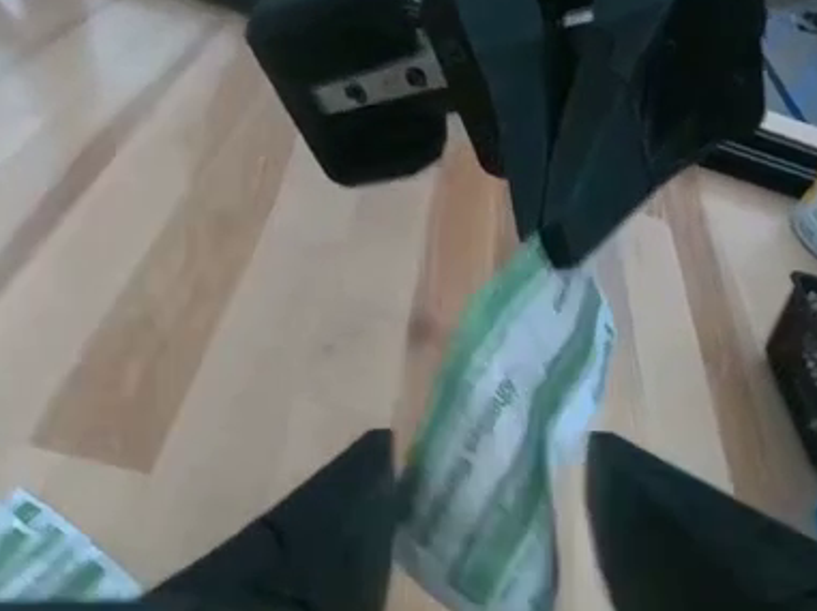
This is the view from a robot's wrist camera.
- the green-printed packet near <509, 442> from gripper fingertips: 4 millimetres
